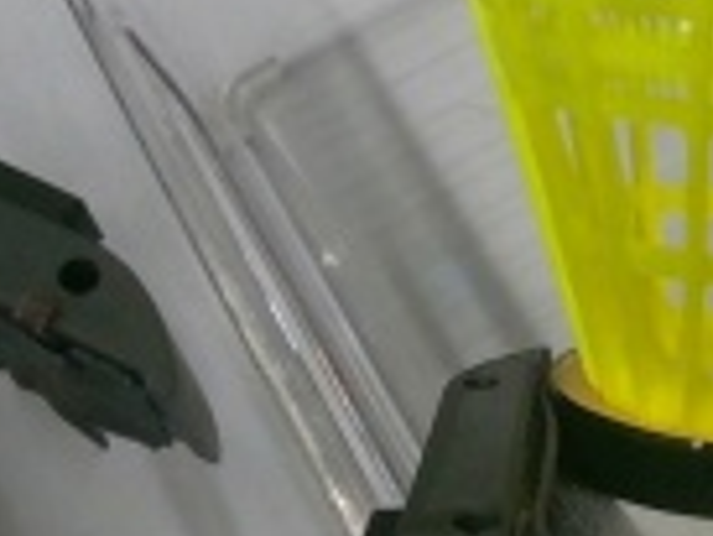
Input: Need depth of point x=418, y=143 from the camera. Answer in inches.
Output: 8.2 in
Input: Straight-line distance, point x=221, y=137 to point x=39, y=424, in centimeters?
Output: 6.0 cm
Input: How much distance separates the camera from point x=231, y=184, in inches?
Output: 8.5 in
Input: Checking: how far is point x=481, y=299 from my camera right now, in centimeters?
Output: 19.2 cm
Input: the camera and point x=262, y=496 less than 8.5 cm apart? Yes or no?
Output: no
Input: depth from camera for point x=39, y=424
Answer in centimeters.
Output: 20.5 cm
